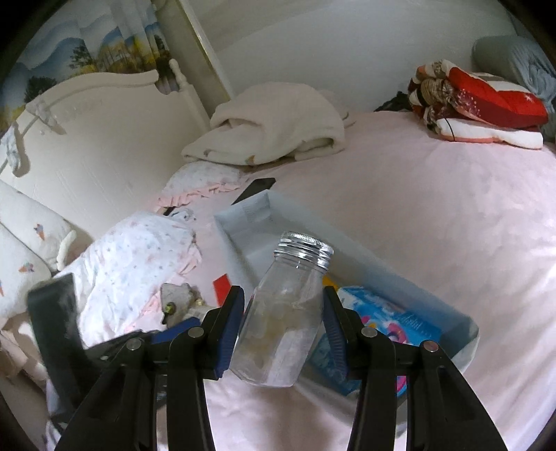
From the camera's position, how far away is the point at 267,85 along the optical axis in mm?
723

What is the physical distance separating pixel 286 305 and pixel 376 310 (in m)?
0.092

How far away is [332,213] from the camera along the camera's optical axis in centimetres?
40.3

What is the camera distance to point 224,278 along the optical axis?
0.358 meters

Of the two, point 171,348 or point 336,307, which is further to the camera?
point 336,307

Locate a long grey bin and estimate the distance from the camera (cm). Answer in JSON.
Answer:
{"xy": [398, 280], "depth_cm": 16.2}

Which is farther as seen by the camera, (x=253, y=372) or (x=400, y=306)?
(x=400, y=306)

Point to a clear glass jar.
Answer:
(283, 312)

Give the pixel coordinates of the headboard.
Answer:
(87, 138)

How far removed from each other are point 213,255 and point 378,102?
1055mm

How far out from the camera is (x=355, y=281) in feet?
0.725

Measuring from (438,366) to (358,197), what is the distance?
0.394m

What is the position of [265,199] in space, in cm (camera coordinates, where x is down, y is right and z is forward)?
(-5.9, -2.6, 33.7)

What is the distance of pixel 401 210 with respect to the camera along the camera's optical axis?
0.337 meters

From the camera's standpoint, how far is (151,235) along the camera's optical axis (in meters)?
0.484

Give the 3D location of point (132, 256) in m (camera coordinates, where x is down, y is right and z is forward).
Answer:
(0.052, -0.382, 0.447)

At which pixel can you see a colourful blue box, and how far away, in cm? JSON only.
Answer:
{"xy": [389, 322], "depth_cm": 13.7}

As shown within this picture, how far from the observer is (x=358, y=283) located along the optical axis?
0.715ft

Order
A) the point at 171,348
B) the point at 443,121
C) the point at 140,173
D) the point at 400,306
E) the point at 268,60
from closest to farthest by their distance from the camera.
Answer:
the point at 171,348 → the point at 400,306 → the point at 443,121 → the point at 140,173 → the point at 268,60

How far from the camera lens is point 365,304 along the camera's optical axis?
0.156 meters

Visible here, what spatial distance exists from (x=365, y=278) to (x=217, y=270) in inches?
11.58
